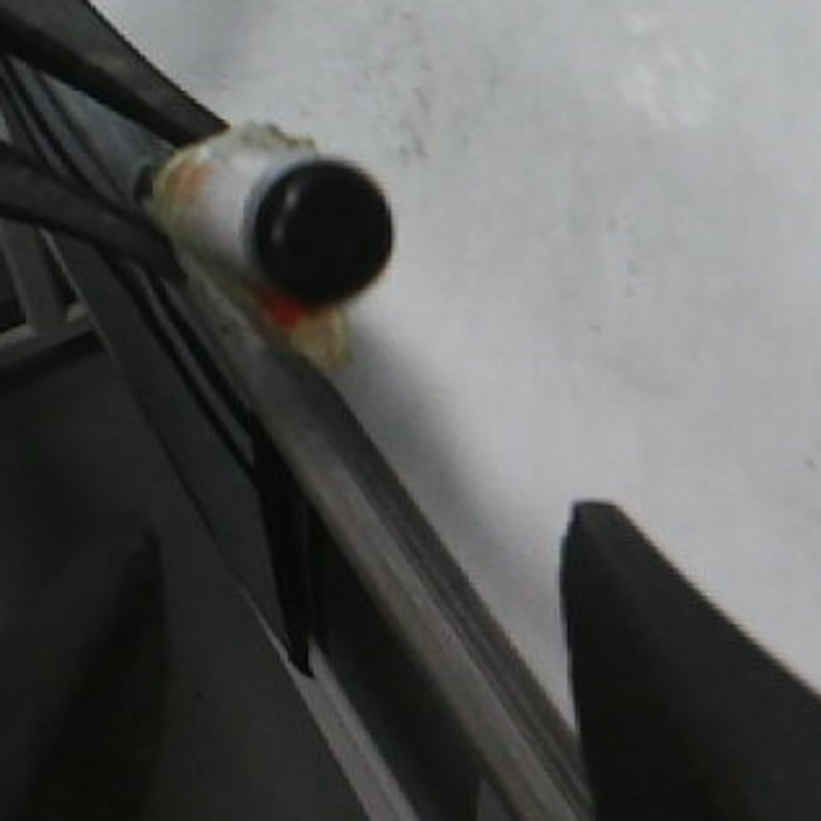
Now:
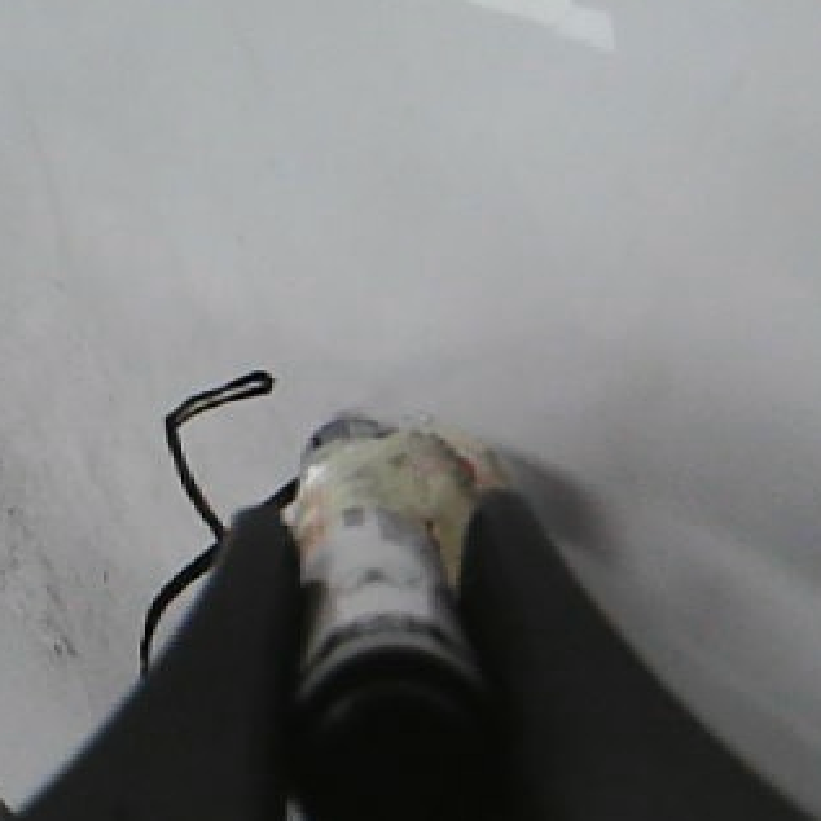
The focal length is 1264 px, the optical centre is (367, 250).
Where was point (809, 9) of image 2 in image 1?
out of view
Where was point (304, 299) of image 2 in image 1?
out of view
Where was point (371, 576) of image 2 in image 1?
moved
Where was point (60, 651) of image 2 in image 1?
[411, 153]
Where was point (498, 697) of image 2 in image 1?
on the gripper
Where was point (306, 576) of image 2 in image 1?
on the gripper
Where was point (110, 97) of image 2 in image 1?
out of view
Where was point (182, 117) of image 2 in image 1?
out of view
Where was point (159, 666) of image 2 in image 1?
on the gripper
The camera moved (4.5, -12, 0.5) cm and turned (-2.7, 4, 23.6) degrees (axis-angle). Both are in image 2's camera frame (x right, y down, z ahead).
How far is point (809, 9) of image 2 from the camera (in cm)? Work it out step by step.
In image 1: out of view, so can't triangulate
Depth by eye ≈ 15.9 cm
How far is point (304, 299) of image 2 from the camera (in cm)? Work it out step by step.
In image 1: out of view, so can't triangulate
Depth by eye ≈ 21.7 cm
